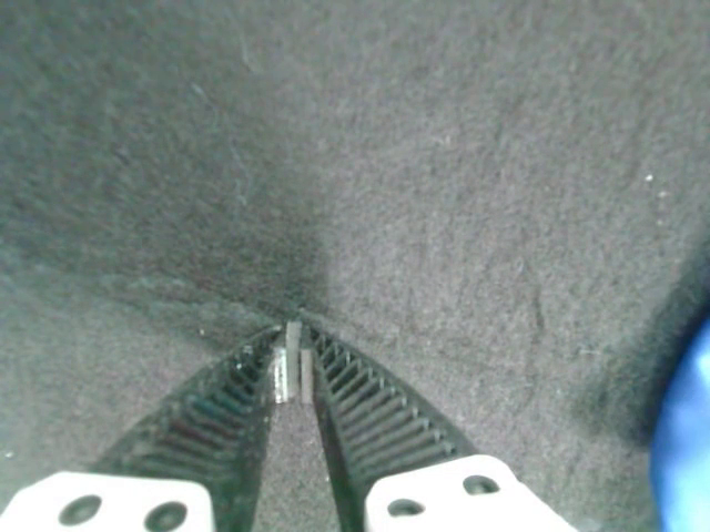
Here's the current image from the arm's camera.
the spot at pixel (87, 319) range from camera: 15.7cm.
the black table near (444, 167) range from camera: 15.6cm.
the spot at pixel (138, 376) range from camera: 15.9cm.
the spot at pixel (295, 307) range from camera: 16.4cm.
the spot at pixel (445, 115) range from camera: 15.2cm.
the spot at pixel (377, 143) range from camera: 15.3cm.
